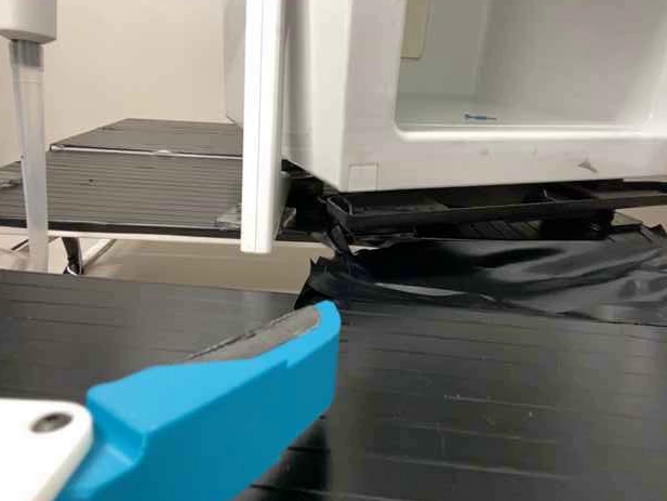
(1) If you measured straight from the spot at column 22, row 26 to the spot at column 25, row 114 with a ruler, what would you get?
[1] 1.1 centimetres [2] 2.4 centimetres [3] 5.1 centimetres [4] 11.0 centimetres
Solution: [3]
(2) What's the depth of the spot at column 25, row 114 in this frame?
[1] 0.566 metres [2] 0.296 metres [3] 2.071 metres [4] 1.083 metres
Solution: [2]
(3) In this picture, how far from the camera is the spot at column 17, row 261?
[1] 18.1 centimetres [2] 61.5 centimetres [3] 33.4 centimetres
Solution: [3]
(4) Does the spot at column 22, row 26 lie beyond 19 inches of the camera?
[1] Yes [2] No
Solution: [2]
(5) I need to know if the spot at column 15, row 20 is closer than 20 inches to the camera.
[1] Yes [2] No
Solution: [1]
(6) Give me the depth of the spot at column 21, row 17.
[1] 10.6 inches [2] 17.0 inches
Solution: [1]
